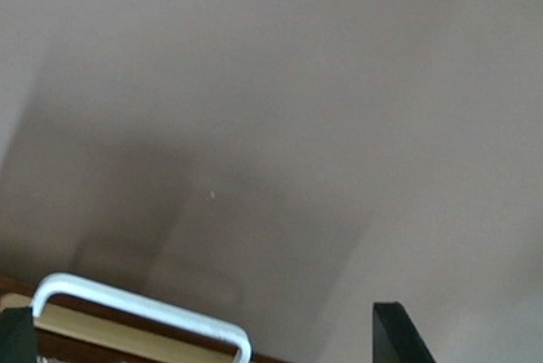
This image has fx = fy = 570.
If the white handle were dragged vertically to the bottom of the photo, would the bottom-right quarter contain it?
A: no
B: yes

A

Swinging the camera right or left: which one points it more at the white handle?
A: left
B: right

A

